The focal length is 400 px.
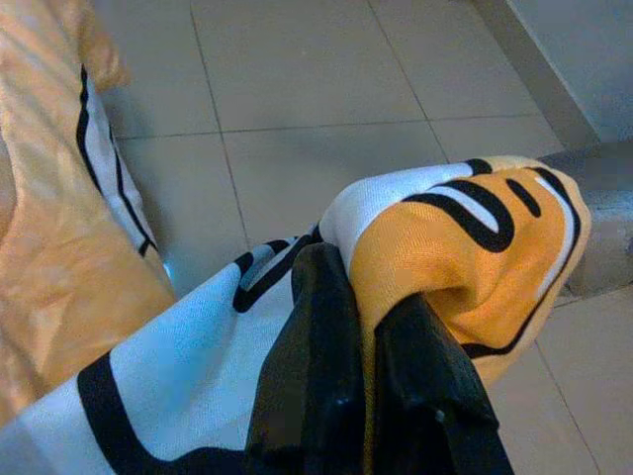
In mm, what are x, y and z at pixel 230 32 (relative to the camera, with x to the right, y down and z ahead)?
(-212, -487, 947)

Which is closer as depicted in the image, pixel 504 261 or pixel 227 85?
pixel 504 261

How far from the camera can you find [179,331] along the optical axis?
10.7 cm

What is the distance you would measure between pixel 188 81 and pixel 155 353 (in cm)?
88.1

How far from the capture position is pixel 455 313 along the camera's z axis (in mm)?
95

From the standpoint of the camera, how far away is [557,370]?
2.770ft

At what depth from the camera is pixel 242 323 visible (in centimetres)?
11.8

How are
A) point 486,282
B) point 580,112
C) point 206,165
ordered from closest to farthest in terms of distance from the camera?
point 486,282 < point 206,165 < point 580,112

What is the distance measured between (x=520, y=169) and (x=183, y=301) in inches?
4.12

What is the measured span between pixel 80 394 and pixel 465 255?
10.1cm

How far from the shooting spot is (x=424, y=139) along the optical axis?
0.997 metres

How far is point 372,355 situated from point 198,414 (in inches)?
2.36

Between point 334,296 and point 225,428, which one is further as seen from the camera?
point 225,428

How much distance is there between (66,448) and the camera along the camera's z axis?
0.333 feet

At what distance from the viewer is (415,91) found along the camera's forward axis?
106.0cm

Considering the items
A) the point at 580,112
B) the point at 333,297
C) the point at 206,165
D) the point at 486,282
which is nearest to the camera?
the point at 333,297

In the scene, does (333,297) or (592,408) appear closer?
(333,297)

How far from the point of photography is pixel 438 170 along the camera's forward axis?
10.6cm

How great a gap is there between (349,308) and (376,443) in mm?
22

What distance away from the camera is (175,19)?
0.916 meters

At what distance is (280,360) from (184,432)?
54 millimetres

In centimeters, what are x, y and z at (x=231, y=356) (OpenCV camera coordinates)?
(-2.4, 3.2, 11.1)

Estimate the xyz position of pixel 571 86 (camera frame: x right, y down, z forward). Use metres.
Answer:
(0.750, -0.457, 1.206)
